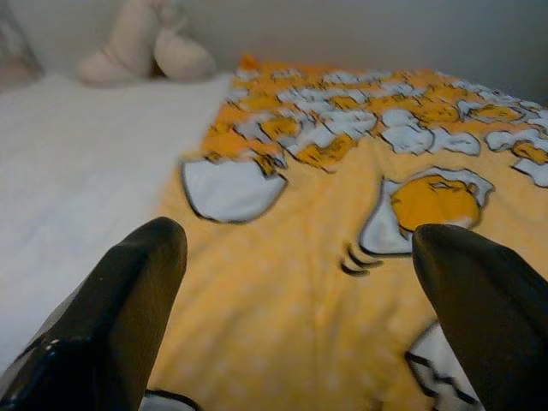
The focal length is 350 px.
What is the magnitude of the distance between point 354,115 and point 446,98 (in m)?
0.284

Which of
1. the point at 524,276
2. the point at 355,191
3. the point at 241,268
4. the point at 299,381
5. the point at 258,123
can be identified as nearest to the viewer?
the point at 524,276

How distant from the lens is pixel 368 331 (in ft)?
0.987

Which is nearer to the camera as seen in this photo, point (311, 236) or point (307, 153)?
point (311, 236)

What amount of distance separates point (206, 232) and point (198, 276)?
0.203 feet

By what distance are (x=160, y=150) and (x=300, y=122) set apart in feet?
0.966

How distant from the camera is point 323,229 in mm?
377

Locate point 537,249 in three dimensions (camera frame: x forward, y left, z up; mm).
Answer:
(364, -282, -50)

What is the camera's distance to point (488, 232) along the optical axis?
0.385m

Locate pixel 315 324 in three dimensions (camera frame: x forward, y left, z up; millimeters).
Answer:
(303, -39, -106)

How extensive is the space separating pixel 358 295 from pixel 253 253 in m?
0.112

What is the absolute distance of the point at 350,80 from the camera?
1.115 metres

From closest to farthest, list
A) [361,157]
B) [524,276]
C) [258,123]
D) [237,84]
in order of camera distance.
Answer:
[524,276] < [361,157] < [258,123] < [237,84]

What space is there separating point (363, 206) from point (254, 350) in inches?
8.07

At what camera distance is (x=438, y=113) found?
76.4 centimetres

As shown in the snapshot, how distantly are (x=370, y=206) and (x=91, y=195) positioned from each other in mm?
391

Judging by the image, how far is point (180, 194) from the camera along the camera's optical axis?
43.0 centimetres

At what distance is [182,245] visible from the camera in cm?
10.2

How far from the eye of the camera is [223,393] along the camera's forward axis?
0.945 ft

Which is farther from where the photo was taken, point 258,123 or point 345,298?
point 258,123

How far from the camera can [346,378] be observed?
11.55 inches

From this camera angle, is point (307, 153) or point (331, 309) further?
point (307, 153)

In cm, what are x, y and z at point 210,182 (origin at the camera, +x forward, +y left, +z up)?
(44.5, 7.9, 2.5)
